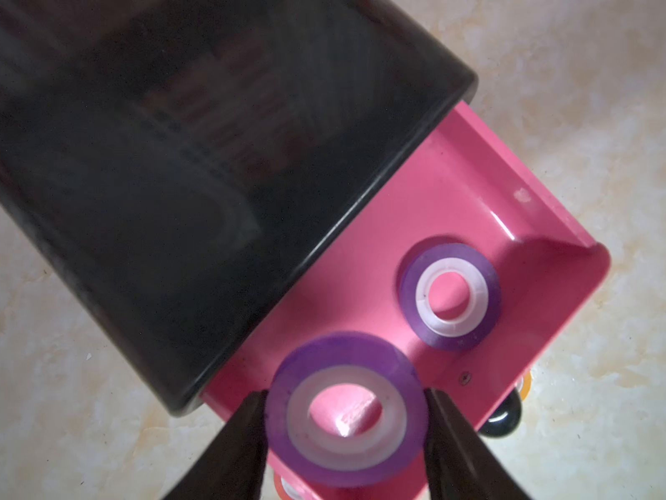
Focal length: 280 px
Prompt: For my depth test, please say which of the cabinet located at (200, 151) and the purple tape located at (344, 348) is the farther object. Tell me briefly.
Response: The cabinet lies farther out.

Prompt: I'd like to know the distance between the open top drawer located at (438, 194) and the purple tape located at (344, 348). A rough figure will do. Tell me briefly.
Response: Just about 106 millimetres.

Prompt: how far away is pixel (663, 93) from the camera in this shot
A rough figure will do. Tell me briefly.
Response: Approximately 264 millimetres.

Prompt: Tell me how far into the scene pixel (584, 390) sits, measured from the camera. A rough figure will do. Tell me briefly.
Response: The camera is 254 millimetres from pixel (584, 390).

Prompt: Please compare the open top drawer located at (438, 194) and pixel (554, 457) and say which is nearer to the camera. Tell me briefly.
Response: The nearer one is the open top drawer located at (438, 194).

